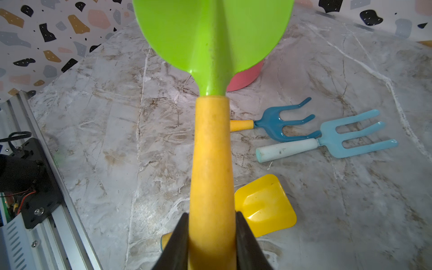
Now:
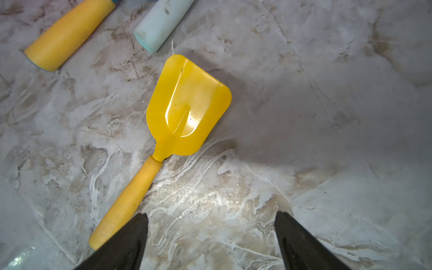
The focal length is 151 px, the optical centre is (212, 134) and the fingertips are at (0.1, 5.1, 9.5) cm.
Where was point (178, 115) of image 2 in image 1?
[254, 204]
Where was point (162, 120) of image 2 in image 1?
[242, 199]
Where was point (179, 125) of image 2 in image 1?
[250, 210]
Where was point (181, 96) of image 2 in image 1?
[262, 196]
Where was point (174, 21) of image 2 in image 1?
[280, 157]
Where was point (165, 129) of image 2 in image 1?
[241, 204]
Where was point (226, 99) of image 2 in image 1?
[291, 221]
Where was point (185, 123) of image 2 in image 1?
[255, 212]
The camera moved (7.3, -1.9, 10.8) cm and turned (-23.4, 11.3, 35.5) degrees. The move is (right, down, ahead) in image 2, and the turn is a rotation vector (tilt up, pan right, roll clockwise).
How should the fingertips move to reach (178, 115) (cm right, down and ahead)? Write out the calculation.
Same point in image 1: (254, 204)
Lens distortion: small, but non-square pixels can throw off triangulation
Estimated depth ≈ 16.4 cm
Right of the camera ≈ -3.7 cm
Down from the camera ≈ -1.9 cm
Offset = (right, down, depth) - fingertips = (-3.7, -1.9, 16.4) - (0.1, 5.1, 9.5) = (-3.8, -7.0, 6.9) cm
Is that point where the fingertips would close? no
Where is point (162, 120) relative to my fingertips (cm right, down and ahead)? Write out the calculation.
Same point in image 1: (242, 199)
Lens distortion: small
Corrected for the turn = (242, 199) rotated by (23.4, -11.3, -35.5) degrees = (224, 119)
Parallax in x = 224 - 162 = 62 px
Pixels from centre = 224 - 212 = 12 px
Depth = (focal length * move right - pixels from centre * move ahead) / parallax = (151 * 7.3 - 12 * 10.8) / 62 = (1102.3 - 129.6) / 62 = 972.7 / 62 = 15.7 cm
Right of the camera = (x - centre x) * depth / focal length = (162 - 212) * 15.7 / 151 = -5.2 cm
Down from the camera = (y - centre y) * depth / focal length = (120 - 134) * 15.7 / 151 = -1.5 cm
Offset = (right, down, depth) - fingertips = (-5.2, -1.5, 15.7) - (0.1, 5.1, 9.5) = (-5.3, -6.6, 6.2) cm
Is that point where the fingertips would close? no
